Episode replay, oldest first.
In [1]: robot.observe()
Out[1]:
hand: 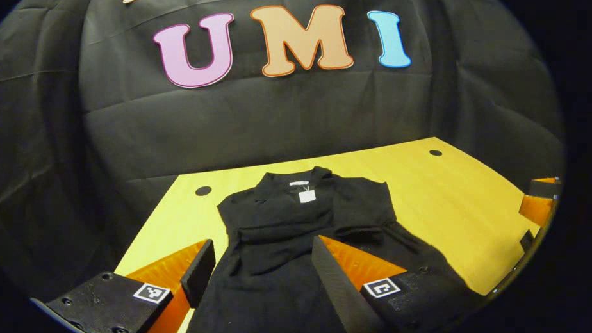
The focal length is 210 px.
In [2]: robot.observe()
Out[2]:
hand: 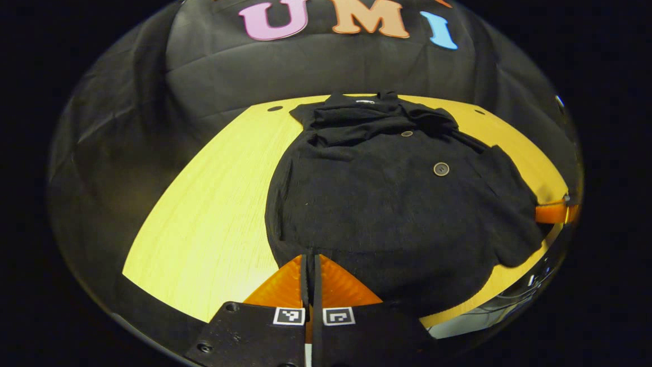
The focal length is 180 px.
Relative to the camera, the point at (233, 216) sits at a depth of 17 cm.
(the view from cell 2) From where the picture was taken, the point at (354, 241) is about 14 cm away.
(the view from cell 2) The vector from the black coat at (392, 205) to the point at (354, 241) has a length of 6 cm.
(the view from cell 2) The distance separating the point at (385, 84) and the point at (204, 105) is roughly 80 cm.
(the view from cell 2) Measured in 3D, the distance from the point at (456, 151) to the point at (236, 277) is 33 cm.
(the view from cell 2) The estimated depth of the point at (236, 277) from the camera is 12 cm.
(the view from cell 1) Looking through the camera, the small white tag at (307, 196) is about 45 cm away.
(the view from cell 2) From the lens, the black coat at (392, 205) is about 16 cm away.
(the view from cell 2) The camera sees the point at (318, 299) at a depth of 8 cm.
